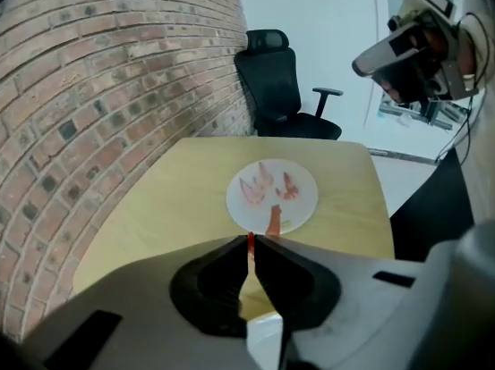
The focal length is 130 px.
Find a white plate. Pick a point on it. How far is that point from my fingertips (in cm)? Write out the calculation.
Where the fingertips would meet: pixel (257, 230), depth ≈ 11.0 cm
White plate: pixel (261, 187), depth ≈ 24.0 cm
Ahead = object depth - fingertip depth = 24.0 - 11.0 = 13.0 cm
Right of the fingertips ≈ 1.6 cm
Down from the fingertips ≈ -2.0 cm
Straight-line distance = sqrt(ahead^2 + right^2 + down^2) = sqrt(13.0^2 + 1.6^2 + (-2.0)^2) = 13.2 cm
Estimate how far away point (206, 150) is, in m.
0.386
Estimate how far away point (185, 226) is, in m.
0.218
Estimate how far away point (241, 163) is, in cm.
31.2
